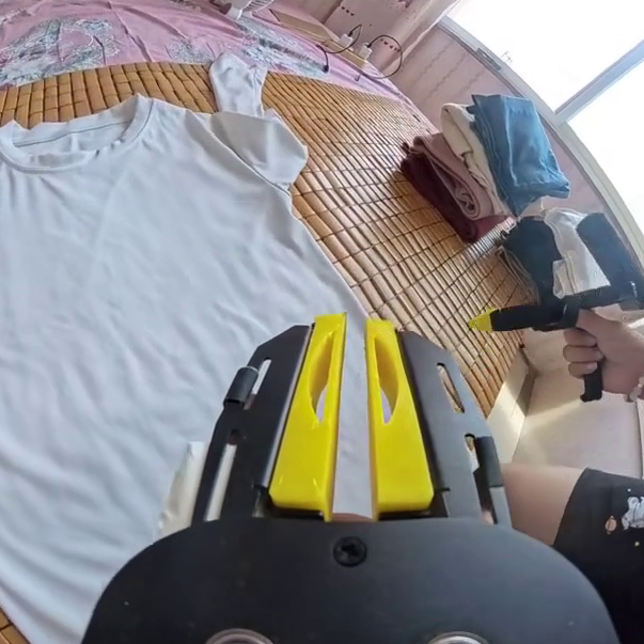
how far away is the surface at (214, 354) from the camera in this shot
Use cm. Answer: The camera is 33.8 centimetres from the surface at (214, 354).
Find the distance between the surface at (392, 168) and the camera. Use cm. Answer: Close to 82.0 centimetres.
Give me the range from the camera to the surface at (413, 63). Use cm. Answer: Around 178.2 centimetres.
